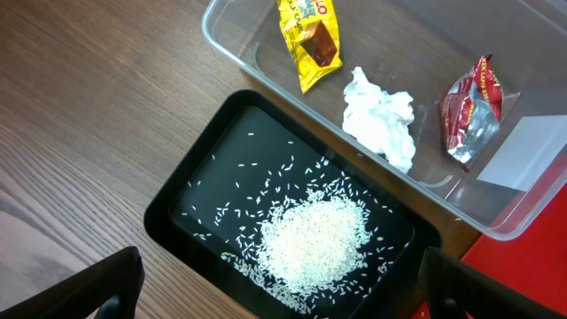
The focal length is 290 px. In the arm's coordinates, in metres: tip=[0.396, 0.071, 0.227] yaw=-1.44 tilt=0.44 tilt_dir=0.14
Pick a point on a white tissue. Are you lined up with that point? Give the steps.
White tissue: at (378, 112)
Going straight down, the gripper lands at: (284, 186)
Offset right in the picture ≈ 0.096 m
Offset up in the picture ≈ 0.080 m
Picture right, in the arm's axes = (cos(yaw), sin(yaw)) = (cos(-1.44), sin(-1.44)) = (0.130, -0.991)
Picture up, in the arm's axes = (-sin(yaw), cos(yaw)) = (0.991, 0.130)
Move = offset right × picture right + offset up × picture up = 0.096 × (0.130, -0.991) + 0.080 × (0.991, 0.130) = (0.092, -0.085) m
Goal = tip + move = (0.396, 0.071) + (0.092, -0.085) = (0.488, -0.014) m
Length of the move = √(0.092² + (-0.085)²) = 0.125 m
Lined up (within 0.02 m)? 0.125 ≥ 0.02, so no
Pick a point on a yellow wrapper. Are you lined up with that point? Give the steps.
Yellow wrapper: at (302, 12)
Going straight down, the gripper lands at: (284, 186)
Offset right in the picture ≈ 0.016 m
Offset up in the picture ≈ 0.170 m
Picture right, in the arm's axes = (cos(yaw), sin(yaw)) = (cos(-1.44), sin(-1.44)) = (0.130, -0.991)
Picture up, in the arm's axes = (-sin(yaw), cos(yaw)) = (0.991, 0.130)
Move = offset right × picture right + offset up × picture up = 0.016 × (0.130, -0.991) + 0.170 × (0.991, 0.130) = (0.171, 0.006) m
Goal = tip + move = (0.396, 0.071) + (0.171, 0.006) = (0.567, 0.077) m
Length of the move = √(0.171² + 0.006²) = 0.171 m
Lined up (within 0.02 m)? 0.171 ≥ 0.02, so no
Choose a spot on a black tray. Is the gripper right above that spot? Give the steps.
Black tray: at (199, 189)
Going straight down, the gripper lands at: (284, 186)
Offset right in the picture ≈ -0.099 m
Offset up in the picture ≈ -0.004 m
Picture right, in the arm's axes = (cos(yaw), sin(yaw)) = (cos(-1.44), sin(-1.44)) = (0.130, -0.991)
Picture up, in the arm's axes = (-sin(yaw), cos(yaw)) = (0.991, 0.130)
Move = offset right × picture right + offset up × picture up = -0.099 × (0.130, -0.991) + (-0.004) × (0.991, 0.130) = (-0.017, 0.098) m
Goal = tip + move = (0.396, 0.071) + (-0.017, 0.098) = (0.379, 0.169) m
Length of the move = √((-0.017)² + 0.098²) = 0.099 m
Lined up (within 0.02 m)? 0.099 ≥ 0.02, so no
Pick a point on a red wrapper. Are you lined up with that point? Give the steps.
Red wrapper: at (471, 102)
Going straight down, the gripper lands at: (284, 186)
Offset right in the picture ≈ 0.181 m
Offset up in the picture ≈ 0.088 m
Picture right, in the arm's axes = (cos(yaw), sin(yaw)) = (cos(-1.44), sin(-1.44)) = (0.130, -0.991)
Picture up, in the arm's axes = (-sin(yaw), cos(yaw)) = (0.991, 0.130)
Move = offset right × picture right + offset up × picture up = 0.181 × (0.130, -0.991) + 0.088 × (0.991, 0.130) = (0.111, -0.168) m
Goal = tip + move = (0.396, 0.071) + (0.111, -0.168) = (0.507, -0.097) m
Length of the move = √(0.111² + (-0.168)²) = 0.201 m
Lined up (within 0.02 m)? 0.201 ≥ 0.02, so no
